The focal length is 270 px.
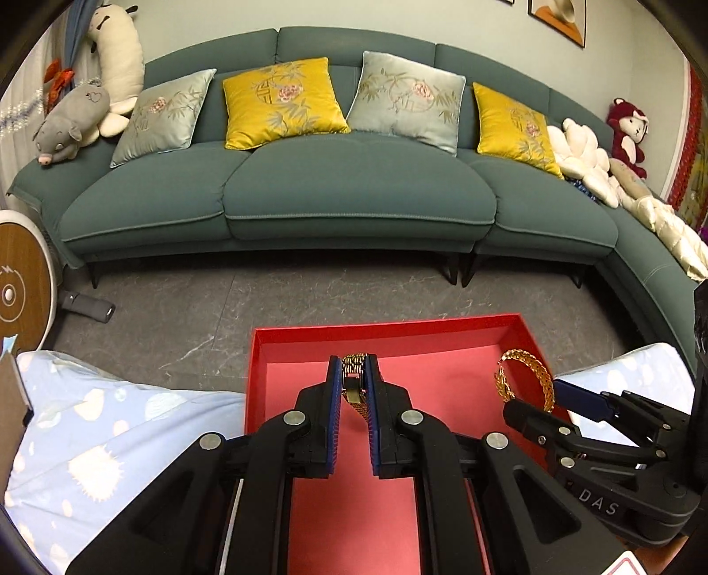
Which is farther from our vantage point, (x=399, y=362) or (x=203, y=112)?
(x=203, y=112)

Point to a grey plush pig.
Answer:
(73,121)

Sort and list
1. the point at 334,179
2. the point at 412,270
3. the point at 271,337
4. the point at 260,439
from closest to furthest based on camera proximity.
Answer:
the point at 260,439
the point at 271,337
the point at 334,179
the point at 412,270

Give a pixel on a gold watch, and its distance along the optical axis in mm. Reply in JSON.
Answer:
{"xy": [356, 372], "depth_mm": 119}

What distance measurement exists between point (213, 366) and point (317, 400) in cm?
67.1

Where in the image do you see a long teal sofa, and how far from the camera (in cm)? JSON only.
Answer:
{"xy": [336, 177], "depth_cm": 60.7}

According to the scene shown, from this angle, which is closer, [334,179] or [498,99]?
[334,179]

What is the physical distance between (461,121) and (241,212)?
36.54 inches

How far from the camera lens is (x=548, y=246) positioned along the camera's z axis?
71.1 centimetres

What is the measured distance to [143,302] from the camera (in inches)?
29.80

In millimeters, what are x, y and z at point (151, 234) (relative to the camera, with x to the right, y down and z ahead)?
(-548, -170, 573)

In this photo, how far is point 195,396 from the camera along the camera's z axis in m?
0.199

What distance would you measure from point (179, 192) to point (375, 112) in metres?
0.702

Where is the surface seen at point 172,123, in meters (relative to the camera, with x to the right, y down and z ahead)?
(-0.663, -0.629, 0.674)

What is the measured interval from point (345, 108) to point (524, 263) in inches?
39.66

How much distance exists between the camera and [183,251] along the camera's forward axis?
0.670 m

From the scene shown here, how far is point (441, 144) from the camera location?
85.2cm

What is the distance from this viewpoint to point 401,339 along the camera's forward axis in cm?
23.1

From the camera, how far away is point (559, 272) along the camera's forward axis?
107.1 cm

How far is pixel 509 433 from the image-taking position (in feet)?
0.638
